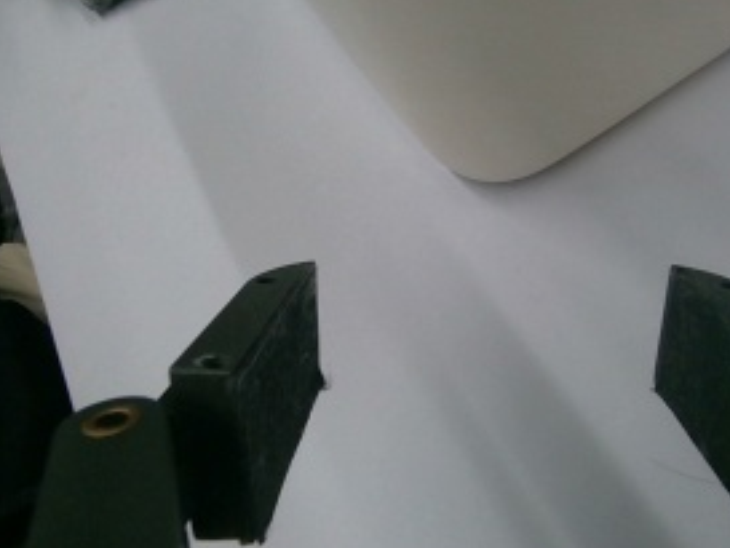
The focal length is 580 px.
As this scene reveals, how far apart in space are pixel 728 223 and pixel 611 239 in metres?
0.038

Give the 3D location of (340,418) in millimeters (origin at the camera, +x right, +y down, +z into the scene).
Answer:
(-7, 49, 202)

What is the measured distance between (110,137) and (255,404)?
27.8cm

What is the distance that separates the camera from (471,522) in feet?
0.565

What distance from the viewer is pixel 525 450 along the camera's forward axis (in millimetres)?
175

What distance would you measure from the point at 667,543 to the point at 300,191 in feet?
0.605

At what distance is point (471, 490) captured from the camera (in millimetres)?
176

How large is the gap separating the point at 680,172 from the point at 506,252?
0.222 ft

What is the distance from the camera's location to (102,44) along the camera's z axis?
353 millimetres

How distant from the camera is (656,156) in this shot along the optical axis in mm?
199

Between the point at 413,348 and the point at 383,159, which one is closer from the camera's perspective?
the point at 413,348

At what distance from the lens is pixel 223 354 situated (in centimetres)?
7.3

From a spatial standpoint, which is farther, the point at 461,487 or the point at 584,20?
the point at 461,487

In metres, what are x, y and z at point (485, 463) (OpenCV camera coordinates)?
(0.037, 0.059, 0.178)

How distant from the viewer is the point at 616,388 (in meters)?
0.172

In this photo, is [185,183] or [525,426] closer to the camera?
[525,426]

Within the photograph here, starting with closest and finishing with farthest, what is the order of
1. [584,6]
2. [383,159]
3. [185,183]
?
[584,6], [383,159], [185,183]

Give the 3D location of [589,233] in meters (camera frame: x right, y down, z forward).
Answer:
(0.079, -0.014, 0.196)

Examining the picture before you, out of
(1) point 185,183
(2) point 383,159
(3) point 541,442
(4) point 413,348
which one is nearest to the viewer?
(3) point 541,442

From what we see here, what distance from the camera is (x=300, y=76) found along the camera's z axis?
0.283 metres

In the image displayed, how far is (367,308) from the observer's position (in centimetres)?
21.6

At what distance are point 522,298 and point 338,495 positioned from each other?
8.9 centimetres

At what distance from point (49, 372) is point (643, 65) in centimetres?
35.4
